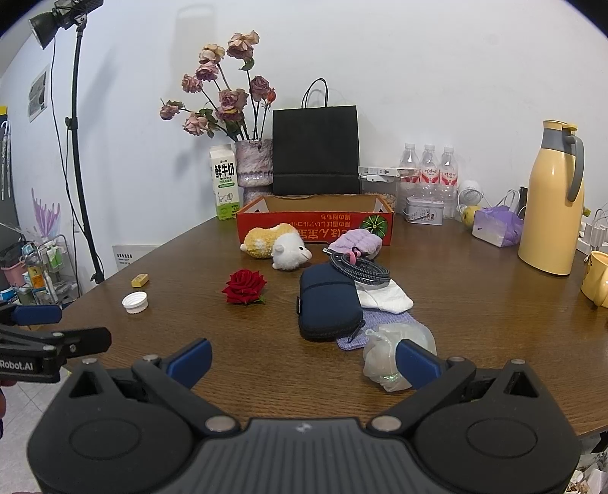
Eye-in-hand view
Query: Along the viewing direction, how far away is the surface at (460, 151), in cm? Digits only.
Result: 73
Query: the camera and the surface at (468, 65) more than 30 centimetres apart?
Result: Yes.
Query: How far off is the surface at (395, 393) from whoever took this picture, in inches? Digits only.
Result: 9
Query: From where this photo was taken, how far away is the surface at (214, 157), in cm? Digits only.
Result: 76
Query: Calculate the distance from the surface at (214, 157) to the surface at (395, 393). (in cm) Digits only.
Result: 79
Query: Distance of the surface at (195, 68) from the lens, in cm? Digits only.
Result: 80
